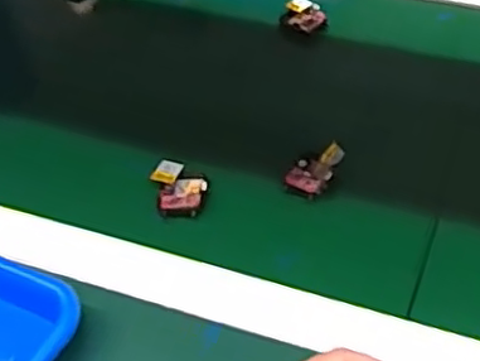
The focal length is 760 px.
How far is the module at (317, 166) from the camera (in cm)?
62.9
